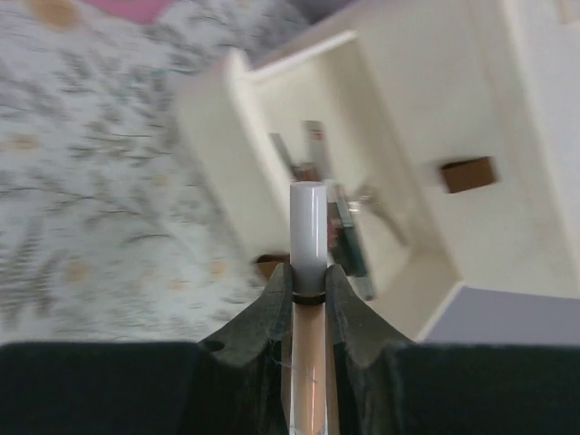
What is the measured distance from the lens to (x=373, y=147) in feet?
1.20

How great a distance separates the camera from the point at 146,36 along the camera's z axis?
0.34m

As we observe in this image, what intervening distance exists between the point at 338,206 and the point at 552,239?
161mm

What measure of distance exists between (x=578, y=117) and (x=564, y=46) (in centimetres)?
5.9

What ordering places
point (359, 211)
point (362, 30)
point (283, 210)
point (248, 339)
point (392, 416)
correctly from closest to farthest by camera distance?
point (392, 416)
point (248, 339)
point (283, 210)
point (362, 30)
point (359, 211)

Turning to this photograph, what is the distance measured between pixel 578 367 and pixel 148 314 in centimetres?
33.6

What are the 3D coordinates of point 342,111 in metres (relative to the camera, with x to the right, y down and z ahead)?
(0.047, -0.095, 0.351)

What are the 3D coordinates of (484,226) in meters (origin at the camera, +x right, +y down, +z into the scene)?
(0.149, 0.007, 0.292)

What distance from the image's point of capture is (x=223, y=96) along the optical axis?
0.728 ft

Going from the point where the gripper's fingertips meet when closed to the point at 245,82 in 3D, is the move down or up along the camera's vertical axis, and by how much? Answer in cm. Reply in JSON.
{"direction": "up", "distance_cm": 9.4}

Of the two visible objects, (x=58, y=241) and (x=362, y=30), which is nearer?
(x=362, y=30)

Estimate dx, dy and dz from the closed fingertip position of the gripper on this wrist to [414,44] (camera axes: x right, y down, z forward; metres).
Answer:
(0.071, -0.129, 0.095)

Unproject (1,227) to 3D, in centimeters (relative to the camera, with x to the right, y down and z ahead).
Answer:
(-19.3, 0.7, 27.1)

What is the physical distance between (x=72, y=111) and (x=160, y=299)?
162 millimetres

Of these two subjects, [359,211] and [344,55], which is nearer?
[344,55]

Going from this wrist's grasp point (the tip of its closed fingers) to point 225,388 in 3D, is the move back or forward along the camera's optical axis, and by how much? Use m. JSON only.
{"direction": "back", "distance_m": 0.103}

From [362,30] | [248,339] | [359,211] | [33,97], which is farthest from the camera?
[359,211]

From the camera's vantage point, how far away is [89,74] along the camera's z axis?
0.31 meters

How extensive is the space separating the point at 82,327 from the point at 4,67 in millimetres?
189

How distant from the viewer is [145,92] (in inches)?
13.16

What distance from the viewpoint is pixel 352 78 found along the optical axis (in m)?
0.32

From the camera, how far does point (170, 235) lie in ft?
1.12

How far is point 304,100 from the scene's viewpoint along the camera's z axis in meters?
0.33

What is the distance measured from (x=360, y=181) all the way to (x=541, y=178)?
157 mm

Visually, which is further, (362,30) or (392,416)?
(362,30)

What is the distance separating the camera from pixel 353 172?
0.36 metres

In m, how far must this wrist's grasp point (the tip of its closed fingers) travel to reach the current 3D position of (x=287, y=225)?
0.10
